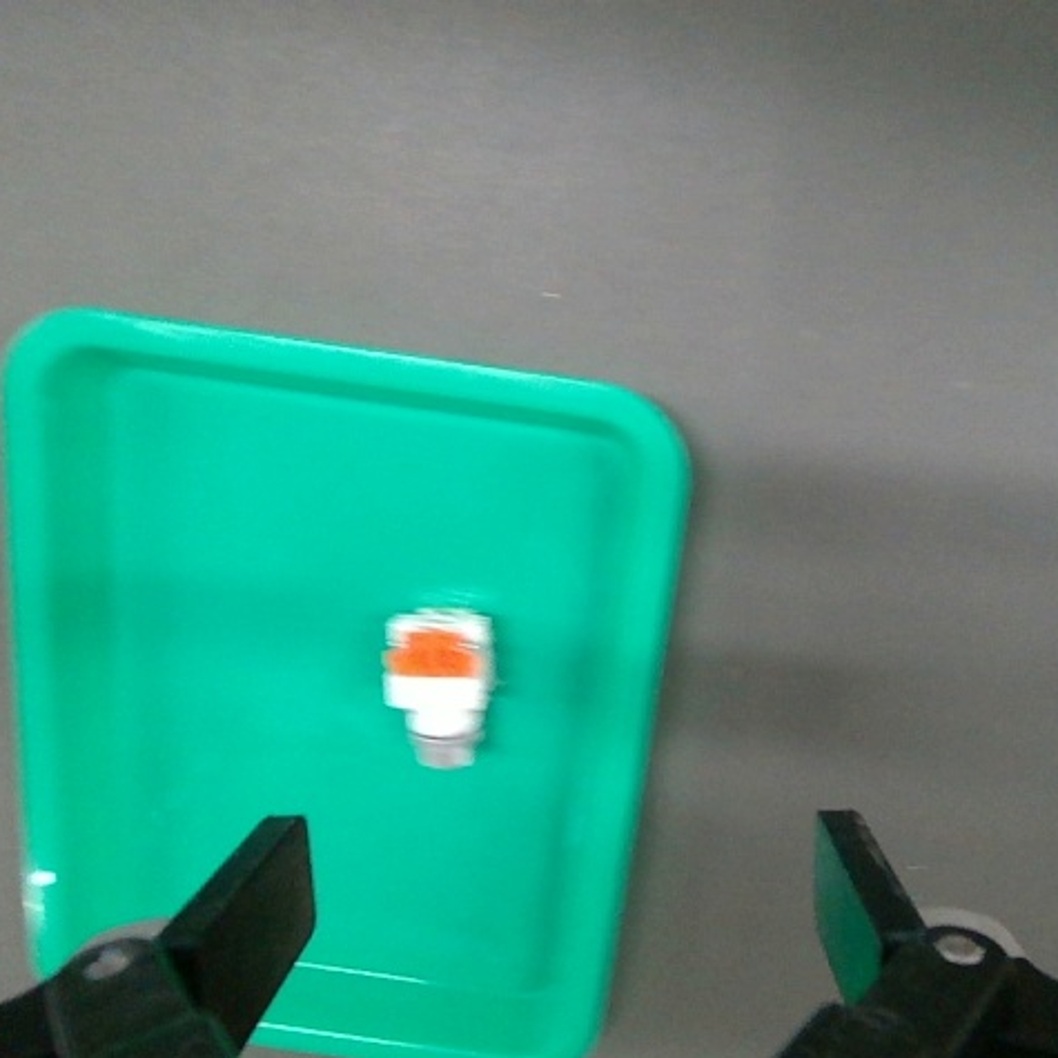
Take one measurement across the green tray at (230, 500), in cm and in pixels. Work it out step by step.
Real size ≈ 26.4 cm
Opposite edges: (16, 653), (647, 745)
Size in the image = √((647 - 16)² + (745 - 653)²) = 638 px
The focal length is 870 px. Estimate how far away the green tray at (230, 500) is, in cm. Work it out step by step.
Depth = focal length × real size / size in the image = 870 × 26.4 / 638 = 36.0 cm
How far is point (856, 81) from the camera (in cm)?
31.4
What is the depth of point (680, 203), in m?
0.33
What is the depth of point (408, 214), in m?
0.33
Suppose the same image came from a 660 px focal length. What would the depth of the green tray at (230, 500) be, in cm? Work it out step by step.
Depth = focal length × real size / size in the image = 660 × 26.4 / 638 = 27.3 cm
